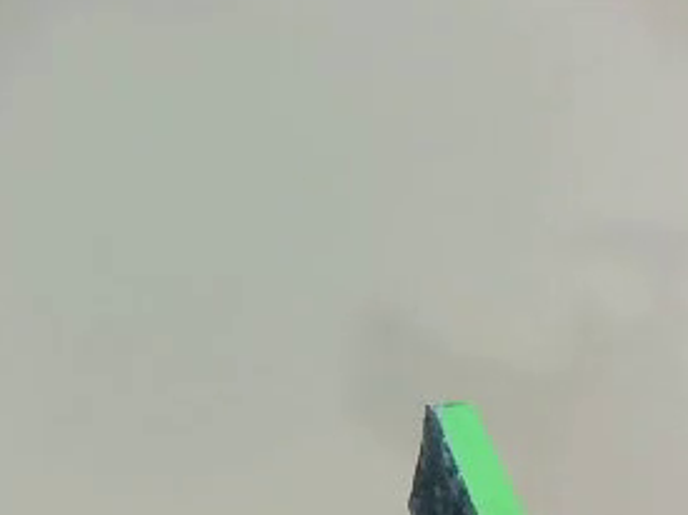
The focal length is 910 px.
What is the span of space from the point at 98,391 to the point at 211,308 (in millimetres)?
64

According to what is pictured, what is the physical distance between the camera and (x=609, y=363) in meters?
0.450

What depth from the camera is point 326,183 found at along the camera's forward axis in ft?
1.397

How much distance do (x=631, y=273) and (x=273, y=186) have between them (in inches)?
7.49

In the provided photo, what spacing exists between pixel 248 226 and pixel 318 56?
3.52 inches

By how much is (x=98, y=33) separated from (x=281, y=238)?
0.429 feet

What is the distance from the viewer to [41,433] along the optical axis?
1.291ft

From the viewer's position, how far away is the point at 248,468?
1.351 feet

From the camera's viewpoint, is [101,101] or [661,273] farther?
[661,273]

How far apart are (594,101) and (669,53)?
58mm

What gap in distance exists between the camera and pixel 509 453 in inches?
17.19

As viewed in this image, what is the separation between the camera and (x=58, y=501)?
39.3 cm

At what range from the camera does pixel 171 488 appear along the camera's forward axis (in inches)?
15.91

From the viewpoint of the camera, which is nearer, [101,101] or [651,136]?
[101,101]

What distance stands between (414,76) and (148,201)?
0.468ft

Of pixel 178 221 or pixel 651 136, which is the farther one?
pixel 651 136

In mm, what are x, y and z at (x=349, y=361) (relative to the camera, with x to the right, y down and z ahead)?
(3, 48, 424)

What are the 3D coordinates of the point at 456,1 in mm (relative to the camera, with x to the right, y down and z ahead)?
(60, -128, 446)

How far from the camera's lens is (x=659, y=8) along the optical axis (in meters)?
0.471

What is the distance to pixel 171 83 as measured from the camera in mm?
415

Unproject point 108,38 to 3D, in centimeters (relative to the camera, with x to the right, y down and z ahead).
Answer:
(-11.0, -10.4, 41.0)
